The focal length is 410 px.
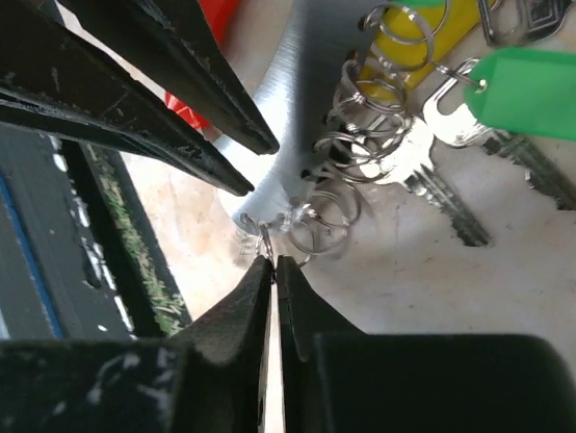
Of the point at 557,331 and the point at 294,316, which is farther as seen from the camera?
the point at 557,331

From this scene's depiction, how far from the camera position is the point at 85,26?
115mm

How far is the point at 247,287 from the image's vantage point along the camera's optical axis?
0.109 meters

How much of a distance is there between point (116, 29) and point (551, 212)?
5.03 inches

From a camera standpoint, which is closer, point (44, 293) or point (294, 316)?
point (294, 316)

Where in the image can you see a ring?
(268, 245)

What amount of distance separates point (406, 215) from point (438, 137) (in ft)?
0.089

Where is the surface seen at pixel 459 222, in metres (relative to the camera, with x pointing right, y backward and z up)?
(0.054, -0.127, -0.002)

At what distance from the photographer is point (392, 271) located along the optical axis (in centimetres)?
14.1

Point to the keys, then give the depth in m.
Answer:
[427, 170], 0.130 m

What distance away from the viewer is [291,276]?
118 millimetres

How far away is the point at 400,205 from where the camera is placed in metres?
0.136

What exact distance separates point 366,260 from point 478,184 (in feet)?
0.147

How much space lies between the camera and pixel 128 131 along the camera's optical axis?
0.088 meters

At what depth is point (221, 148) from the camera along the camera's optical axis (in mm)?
164

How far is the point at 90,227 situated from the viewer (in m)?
0.221

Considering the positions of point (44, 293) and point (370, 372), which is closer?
point (370, 372)

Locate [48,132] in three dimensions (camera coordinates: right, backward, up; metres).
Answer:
(-0.071, -0.119, 0.025)

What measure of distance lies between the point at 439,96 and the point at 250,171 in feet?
0.230
